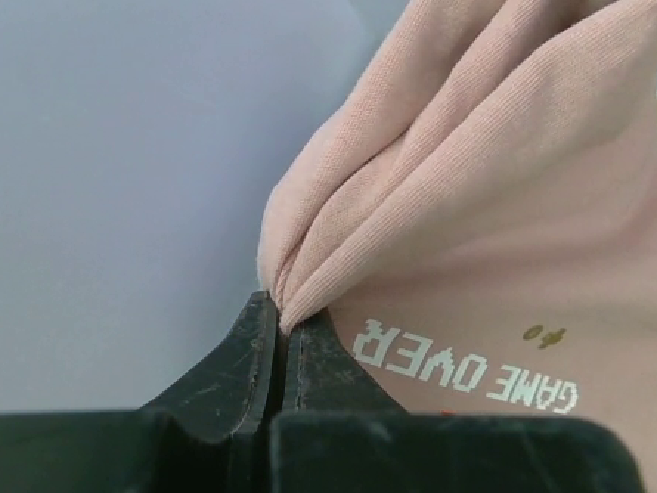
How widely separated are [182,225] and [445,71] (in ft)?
1.060

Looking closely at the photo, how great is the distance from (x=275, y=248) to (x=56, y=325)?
304 mm

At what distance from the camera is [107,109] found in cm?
34.9

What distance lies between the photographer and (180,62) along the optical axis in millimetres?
375

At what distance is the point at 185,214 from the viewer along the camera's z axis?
1.389ft

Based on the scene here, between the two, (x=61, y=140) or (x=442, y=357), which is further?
(x=61, y=140)

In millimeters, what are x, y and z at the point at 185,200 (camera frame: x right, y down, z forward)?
(-104, -34, 418)

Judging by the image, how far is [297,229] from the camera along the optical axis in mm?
126

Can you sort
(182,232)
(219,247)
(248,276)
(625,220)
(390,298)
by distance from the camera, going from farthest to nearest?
(248,276) > (219,247) > (182,232) > (625,220) > (390,298)

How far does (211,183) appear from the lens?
1.415 ft

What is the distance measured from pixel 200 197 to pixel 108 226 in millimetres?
74

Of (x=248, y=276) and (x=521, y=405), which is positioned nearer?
(x=521, y=405)

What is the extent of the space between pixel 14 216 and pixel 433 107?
0.943ft

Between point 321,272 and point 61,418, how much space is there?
89 mm

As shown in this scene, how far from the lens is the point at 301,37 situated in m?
0.447

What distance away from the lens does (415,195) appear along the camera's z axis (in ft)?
0.379

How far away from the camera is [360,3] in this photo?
46.6 cm

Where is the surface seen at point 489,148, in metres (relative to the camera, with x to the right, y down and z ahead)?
(0.031, -0.019, 0.112)

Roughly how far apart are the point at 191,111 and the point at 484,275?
0.295 metres

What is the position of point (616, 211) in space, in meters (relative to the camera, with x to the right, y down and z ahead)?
(0.082, -0.010, 0.165)

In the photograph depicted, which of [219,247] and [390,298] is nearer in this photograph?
[390,298]

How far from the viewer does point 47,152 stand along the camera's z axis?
1.085ft

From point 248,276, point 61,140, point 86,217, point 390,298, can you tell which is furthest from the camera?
point 248,276
